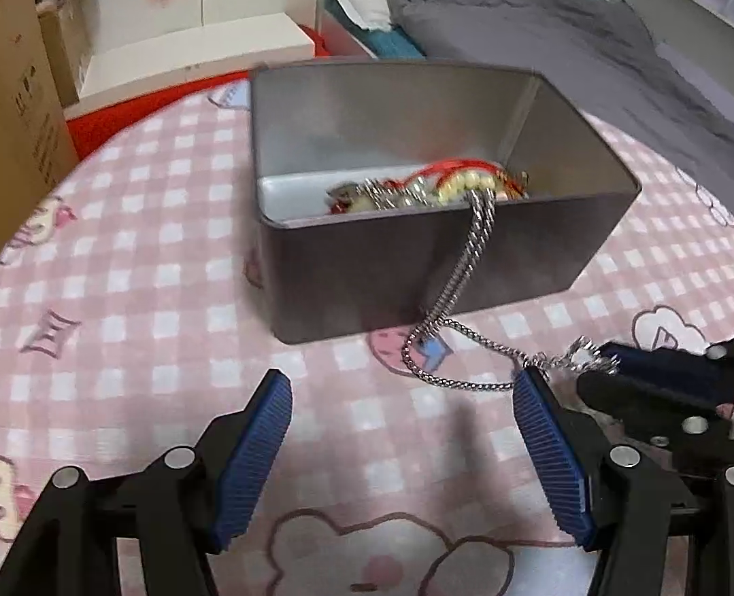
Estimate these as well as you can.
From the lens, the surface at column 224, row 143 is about 0.220 meters away.
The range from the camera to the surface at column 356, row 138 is 0.197 meters.
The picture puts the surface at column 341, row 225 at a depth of 0.111 meters.
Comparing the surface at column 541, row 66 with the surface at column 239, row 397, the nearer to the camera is the surface at column 239, row 397.
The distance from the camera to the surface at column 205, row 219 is 0.188 meters.
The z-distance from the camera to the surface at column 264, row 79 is 0.155 meters.
